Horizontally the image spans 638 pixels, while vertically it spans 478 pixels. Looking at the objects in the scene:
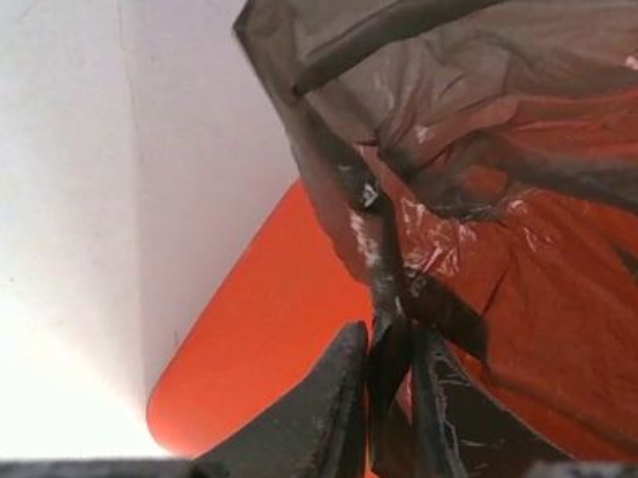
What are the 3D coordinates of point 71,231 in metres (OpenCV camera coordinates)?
(-0.141, -0.004, 0.420)

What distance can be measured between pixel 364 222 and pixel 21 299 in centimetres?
32.2

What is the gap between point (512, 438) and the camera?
82mm

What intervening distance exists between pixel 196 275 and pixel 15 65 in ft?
0.52

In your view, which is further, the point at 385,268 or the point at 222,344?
the point at 222,344

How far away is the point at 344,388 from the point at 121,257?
353 mm

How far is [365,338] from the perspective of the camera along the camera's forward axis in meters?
0.13

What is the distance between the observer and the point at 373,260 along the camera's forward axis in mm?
131

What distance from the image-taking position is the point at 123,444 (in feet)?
1.40

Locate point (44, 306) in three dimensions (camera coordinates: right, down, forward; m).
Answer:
(-0.153, 0.038, 0.409)

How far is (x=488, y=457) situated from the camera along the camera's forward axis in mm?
76

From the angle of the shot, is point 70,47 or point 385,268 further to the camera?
point 70,47

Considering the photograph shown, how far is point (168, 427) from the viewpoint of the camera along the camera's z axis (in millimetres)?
430

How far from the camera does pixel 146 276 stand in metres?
0.44

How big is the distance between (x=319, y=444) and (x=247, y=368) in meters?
0.36

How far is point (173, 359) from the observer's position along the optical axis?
1.470 feet

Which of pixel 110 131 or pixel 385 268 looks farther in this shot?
pixel 110 131

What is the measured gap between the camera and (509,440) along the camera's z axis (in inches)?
3.19

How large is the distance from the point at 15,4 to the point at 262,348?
0.24 m

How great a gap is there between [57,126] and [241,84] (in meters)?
0.13

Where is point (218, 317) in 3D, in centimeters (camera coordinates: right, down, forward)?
(-6.3, 5.1, 45.8)
